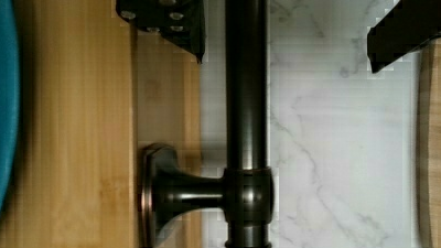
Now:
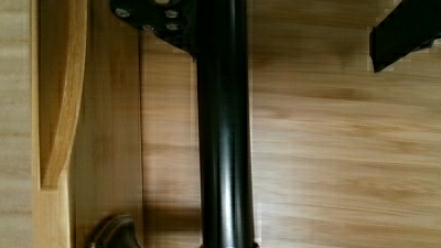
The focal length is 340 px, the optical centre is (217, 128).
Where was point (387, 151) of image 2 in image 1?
out of view
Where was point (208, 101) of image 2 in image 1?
moved
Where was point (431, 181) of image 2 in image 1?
out of view
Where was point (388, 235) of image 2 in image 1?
out of view
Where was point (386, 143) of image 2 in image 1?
out of view
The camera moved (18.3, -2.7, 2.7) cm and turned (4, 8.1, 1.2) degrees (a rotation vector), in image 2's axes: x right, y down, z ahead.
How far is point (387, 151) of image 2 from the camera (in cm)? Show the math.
Match in image 1: out of view, so can't triangulate
Depth ~ 21.1 cm
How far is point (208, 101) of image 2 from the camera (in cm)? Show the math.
Match in image 1: it moved, so can't triangulate
Depth ~ 13.8 cm
